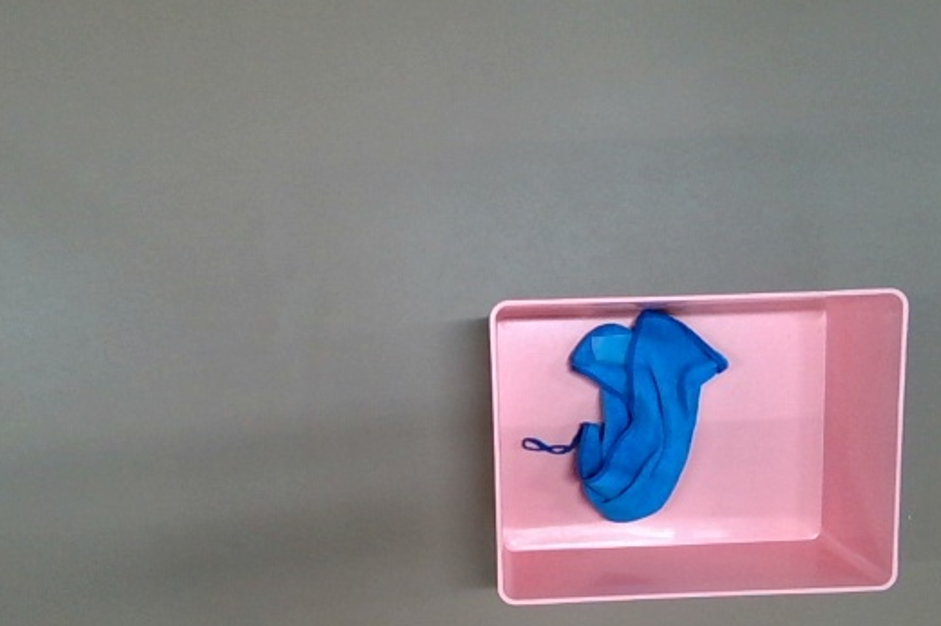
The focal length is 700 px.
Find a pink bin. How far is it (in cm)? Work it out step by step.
Pixel: (862, 438)
Edges: (494, 453), (900, 440)
Apparent size = √((900 − 494)² + (453 − 440)²) = 406 px
Physical size ≈ 33.1 cm
Depth = focal length × physical size ÷ apparent size = 700 × 33.1 ÷ 406 = 57.1 cm
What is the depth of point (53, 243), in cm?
62.1
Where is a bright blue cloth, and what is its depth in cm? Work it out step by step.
Pixel: (636, 420)
Edges: (584, 494), (676, 321)
Apparent size = √((676 − 584)² + (494 − 321)²) = 196 px
Physical size ≈ 17.2 cm
Depth = focal length × physical size ÷ apparent size = 700 × 17.2 ÷ 196 = 61.4 cm
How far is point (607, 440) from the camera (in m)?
0.625
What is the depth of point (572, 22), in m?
0.595
